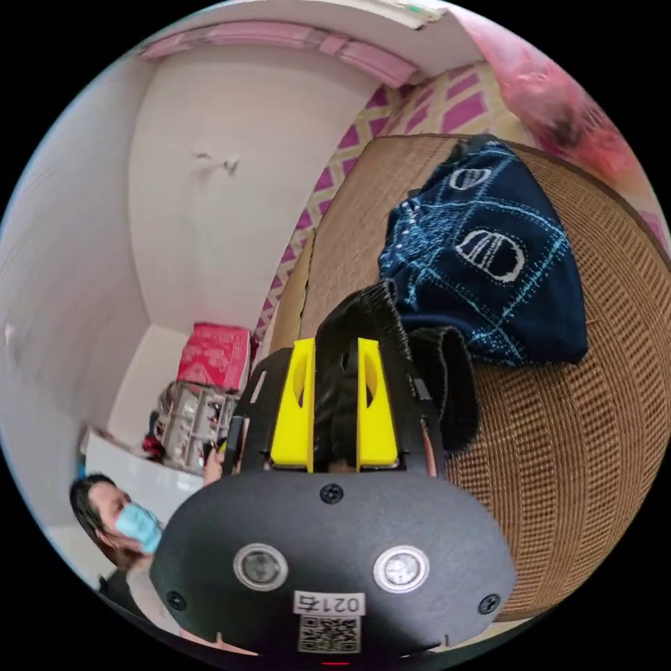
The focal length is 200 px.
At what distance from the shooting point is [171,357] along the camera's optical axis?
2.74 metres

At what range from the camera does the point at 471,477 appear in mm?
164

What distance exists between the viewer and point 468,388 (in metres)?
0.19

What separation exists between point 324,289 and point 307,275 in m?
0.52

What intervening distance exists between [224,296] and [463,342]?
2.86 meters

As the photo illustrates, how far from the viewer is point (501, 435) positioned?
0.15 m

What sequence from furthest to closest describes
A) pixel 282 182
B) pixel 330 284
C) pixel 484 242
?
1. pixel 282 182
2. pixel 330 284
3. pixel 484 242

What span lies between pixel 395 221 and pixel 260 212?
177.3cm

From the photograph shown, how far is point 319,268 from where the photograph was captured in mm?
1060

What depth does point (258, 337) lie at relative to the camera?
10.207 ft

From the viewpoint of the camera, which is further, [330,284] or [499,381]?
[330,284]

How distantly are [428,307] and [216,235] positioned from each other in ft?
7.58

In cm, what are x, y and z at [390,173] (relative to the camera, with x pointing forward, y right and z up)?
(58.4, 19.6, 65.9)

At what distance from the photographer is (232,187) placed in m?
1.30

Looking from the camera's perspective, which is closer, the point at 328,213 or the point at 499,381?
the point at 499,381

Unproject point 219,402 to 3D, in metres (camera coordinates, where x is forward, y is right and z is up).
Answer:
(2.634, -1.833, -0.880)

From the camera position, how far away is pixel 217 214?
149.6 cm

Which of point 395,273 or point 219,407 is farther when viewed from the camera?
point 219,407

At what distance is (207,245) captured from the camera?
5.772ft

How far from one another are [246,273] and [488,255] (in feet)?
8.01

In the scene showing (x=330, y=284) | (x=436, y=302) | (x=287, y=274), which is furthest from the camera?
(x=287, y=274)

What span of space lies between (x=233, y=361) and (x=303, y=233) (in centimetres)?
205.5

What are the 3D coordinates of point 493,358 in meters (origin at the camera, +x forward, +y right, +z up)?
(0.174, 0.164, -0.015)
